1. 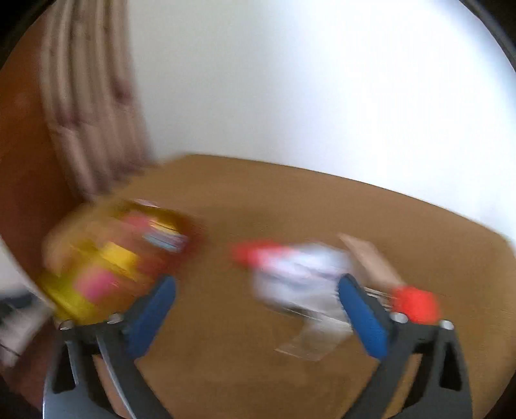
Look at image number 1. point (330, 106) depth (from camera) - 379 mm
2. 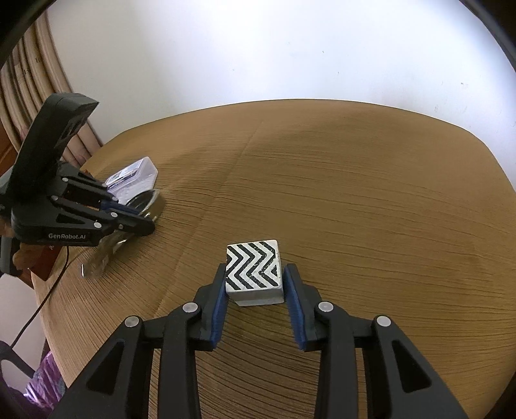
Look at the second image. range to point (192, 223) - 196 mm
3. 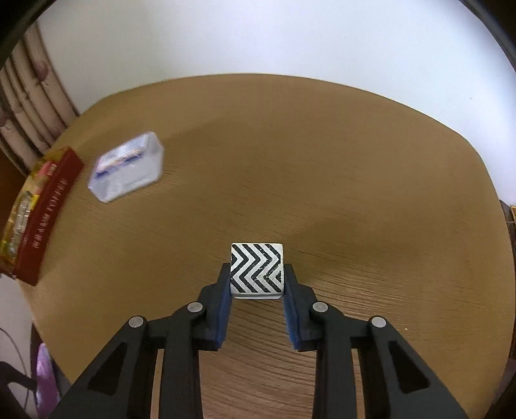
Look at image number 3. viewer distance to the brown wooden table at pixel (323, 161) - 200 mm
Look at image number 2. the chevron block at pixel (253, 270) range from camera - 106 mm
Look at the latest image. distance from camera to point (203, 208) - 168 mm
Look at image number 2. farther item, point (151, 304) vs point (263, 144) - point (263, 144)
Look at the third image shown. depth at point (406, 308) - 121 mm
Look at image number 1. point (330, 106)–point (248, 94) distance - 222 mm
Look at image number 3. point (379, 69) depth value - 266 mm
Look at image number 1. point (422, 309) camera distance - 131 mm
